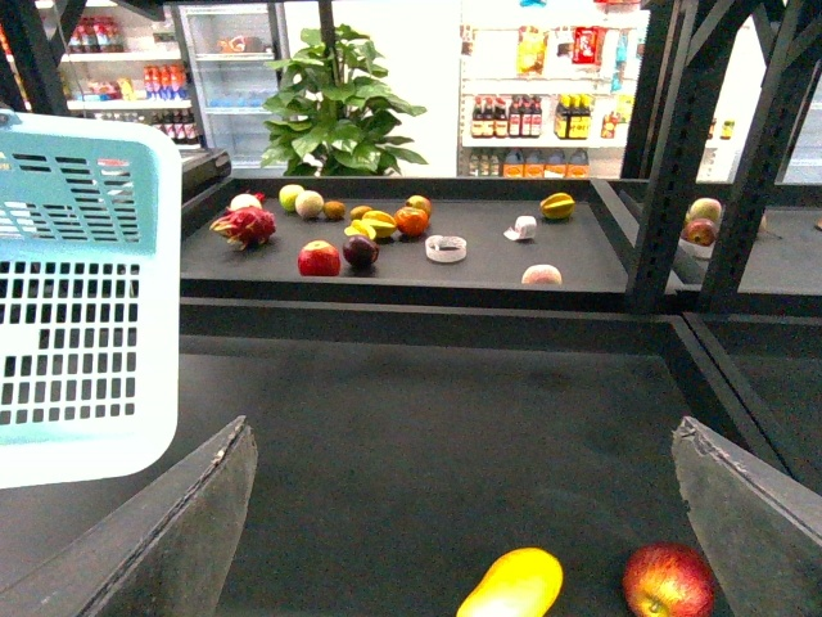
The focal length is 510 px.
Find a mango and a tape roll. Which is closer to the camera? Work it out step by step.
Mango: pixel (515, 585), depth ≈ 47.8 cm
Tape roll: pixel (446, 248), depth ≈ 122.4 cm
Comparison: 47.8 < 122.4
Answer: mango
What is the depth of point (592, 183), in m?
1.512
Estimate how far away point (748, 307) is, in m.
0.915
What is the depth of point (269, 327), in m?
0.919
